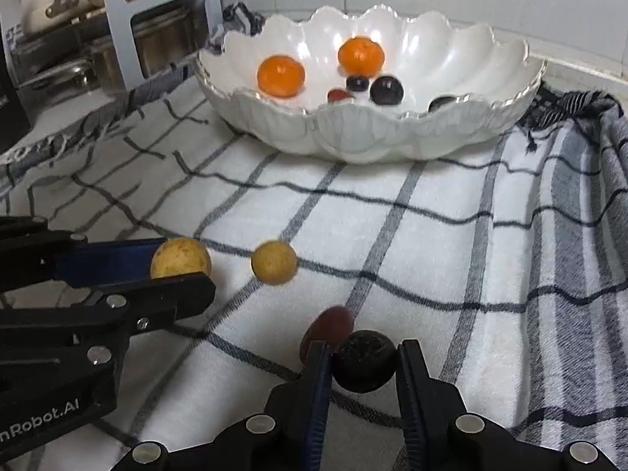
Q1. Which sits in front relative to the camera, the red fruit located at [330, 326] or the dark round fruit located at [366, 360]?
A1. Closer: the dark round fruit

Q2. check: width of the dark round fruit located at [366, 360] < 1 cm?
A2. No

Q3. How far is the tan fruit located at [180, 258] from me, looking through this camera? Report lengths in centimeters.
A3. The tan fruit located at [180, 258] sits about 14.2 cm away.

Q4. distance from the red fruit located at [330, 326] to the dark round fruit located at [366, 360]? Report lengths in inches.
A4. Roughly 1.7 in in a straight line.

